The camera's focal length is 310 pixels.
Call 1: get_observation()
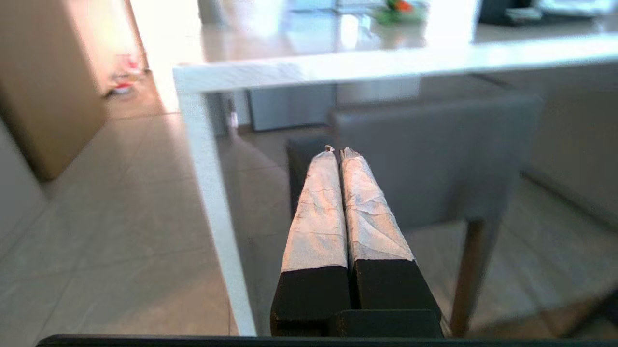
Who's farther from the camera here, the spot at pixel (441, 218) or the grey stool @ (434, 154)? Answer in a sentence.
The spot at pixel (441, 218) is the farther one.

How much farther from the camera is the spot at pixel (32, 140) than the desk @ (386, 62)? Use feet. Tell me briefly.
By about 4ft.

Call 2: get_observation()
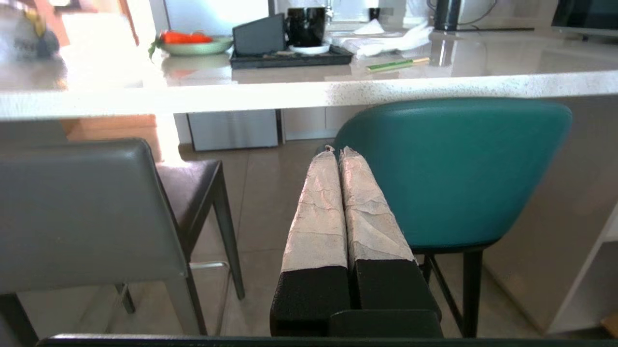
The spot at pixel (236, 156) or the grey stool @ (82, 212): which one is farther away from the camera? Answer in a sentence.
The spot at pixel (236, 156), it's more distant.

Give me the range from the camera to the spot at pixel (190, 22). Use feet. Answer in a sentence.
It's roughly 6ft from the lens.

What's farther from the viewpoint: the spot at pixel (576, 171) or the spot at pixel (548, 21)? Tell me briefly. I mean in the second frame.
Probably the spot at pixel (548, 21).

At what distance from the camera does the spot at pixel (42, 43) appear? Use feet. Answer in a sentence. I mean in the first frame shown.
That's 6ft.

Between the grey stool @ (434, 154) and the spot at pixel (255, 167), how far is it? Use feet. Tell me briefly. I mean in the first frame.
Close to 5ft.

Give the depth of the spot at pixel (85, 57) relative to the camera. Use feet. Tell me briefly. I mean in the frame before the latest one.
Roughly 8ft from the viewpoint.

